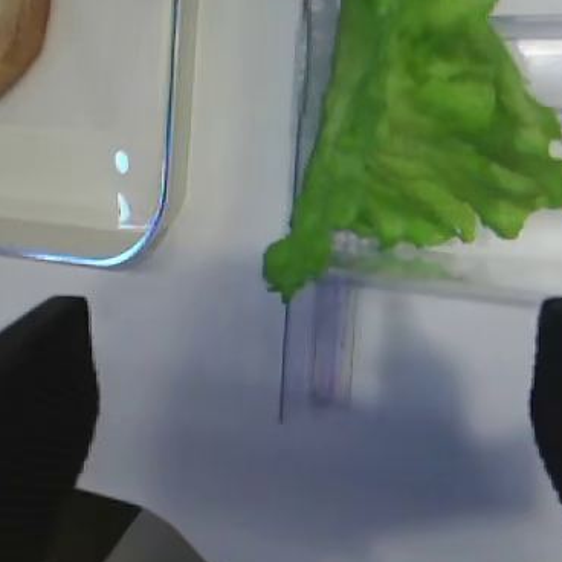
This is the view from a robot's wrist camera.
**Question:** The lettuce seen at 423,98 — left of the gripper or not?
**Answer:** No

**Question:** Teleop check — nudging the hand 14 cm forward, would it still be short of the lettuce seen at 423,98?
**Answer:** No

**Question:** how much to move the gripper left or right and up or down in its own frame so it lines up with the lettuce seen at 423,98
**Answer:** Right 2.6 cm, then up 2.0 cm

